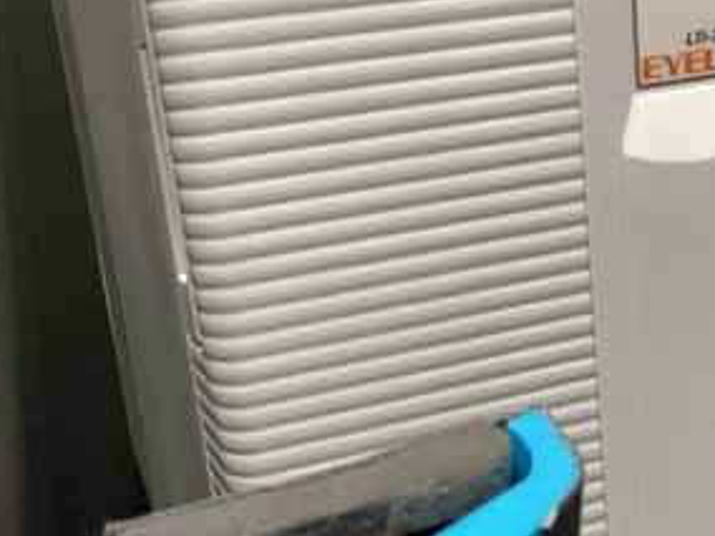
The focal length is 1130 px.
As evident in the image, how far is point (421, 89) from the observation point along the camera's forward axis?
319 millimetres

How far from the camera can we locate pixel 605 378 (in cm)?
35.2

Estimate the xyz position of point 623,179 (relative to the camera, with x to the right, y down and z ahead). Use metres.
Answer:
(0.080, -0.027, 0.341)

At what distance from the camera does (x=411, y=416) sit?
335 mm

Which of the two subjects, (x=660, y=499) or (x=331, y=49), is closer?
(x=331, y=49)

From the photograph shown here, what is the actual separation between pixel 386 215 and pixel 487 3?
0.065m

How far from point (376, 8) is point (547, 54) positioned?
5.3 centimetres

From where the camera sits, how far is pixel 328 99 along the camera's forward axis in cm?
31.2

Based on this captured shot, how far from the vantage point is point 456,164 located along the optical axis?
32.5 cm

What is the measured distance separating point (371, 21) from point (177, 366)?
0.117 metres

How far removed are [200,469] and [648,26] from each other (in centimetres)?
18.9

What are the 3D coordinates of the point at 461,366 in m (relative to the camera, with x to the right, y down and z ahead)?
(0.031, 0.029, 0.337)

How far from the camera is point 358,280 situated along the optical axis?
323mm

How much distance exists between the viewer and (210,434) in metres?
0.331

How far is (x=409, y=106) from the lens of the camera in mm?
318

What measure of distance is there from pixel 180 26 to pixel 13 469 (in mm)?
277

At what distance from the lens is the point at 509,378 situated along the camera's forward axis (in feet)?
1.123

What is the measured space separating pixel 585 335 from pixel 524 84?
0.262ft

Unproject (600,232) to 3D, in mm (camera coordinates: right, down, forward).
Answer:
(74, -11, 342)
